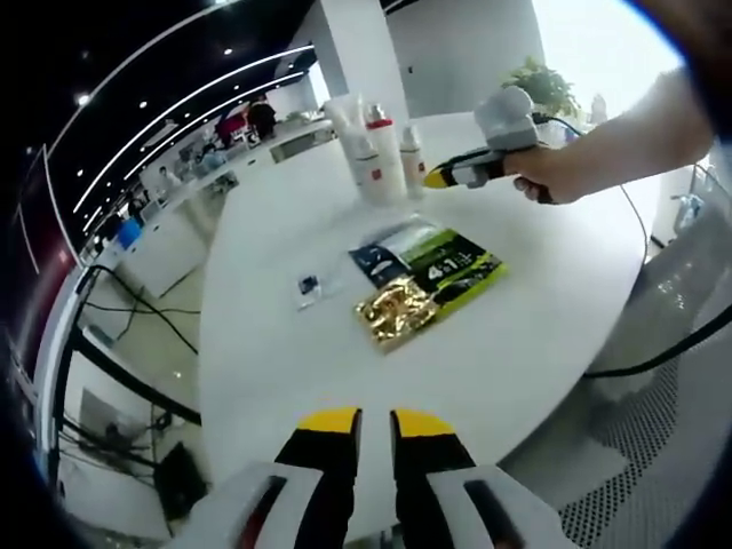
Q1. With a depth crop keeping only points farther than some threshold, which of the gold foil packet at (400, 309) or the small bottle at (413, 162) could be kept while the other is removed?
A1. the small bottle

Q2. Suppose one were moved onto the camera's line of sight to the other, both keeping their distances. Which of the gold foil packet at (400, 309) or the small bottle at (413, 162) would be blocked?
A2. the small bottle

